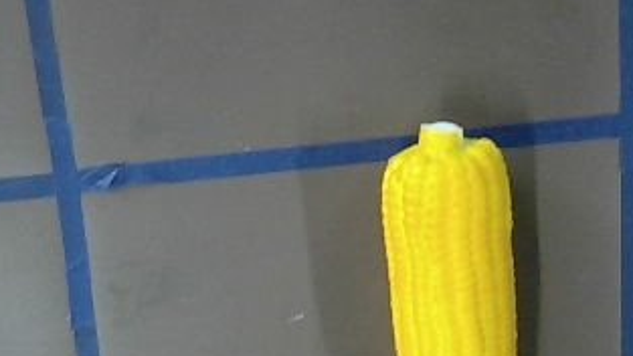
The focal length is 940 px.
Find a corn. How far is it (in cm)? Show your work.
Position in the image: (445, 193)
Opposite edges: (394, 346), (513, 341)
Apparent span = √((513 - 394)² + (346 - 341)²) = 119 px
Actual span ≈ 4.7 cm
Distance from the camera = focal length · actual span / apparent span = 940 · 4.7 / 119 = 37.1 cm
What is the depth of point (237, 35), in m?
0.38
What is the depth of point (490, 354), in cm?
36.9
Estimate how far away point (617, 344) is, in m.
0.42
